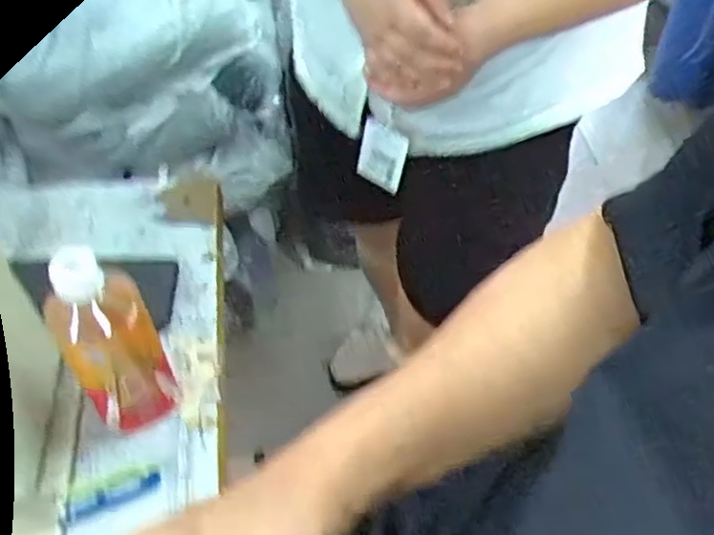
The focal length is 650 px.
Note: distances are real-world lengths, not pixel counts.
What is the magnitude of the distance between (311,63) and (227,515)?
55.8cm

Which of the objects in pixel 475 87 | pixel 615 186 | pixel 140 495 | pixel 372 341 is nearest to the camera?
pixel 140 495

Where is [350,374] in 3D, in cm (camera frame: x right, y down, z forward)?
(-1.4, 22.7, 137.9)

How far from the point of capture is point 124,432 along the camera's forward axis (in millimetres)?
537

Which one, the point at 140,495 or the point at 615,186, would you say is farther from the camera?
the point at 615,186

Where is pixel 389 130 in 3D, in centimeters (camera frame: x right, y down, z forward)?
(3.5, -14.7, 70.1)

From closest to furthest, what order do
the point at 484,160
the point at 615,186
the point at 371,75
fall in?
1. the point at 371,75
2. the point at 484,160
3. the point at 615,186

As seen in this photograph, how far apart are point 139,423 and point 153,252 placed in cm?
18.7

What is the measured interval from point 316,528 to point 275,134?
113.8 centimetres

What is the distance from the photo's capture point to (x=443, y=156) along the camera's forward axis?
72.7cm

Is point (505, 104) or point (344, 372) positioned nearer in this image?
point (505, 104)

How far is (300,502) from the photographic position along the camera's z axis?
0.275 m

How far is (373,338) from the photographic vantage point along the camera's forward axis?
1.448 metres

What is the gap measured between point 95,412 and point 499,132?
48.5 centimetres

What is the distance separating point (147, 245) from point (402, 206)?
12.25 inches

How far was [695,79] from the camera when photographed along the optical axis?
5.360 feet

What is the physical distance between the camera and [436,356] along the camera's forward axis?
0.314m

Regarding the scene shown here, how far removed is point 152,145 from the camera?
1210 millimetres

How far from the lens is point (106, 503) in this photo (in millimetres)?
506

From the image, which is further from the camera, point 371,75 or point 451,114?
point 451,114

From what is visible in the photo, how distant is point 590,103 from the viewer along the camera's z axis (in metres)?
0.688

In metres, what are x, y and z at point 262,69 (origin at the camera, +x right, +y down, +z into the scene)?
(-0.174, -0.365, 1.202)

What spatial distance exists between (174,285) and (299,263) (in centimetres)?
91.3
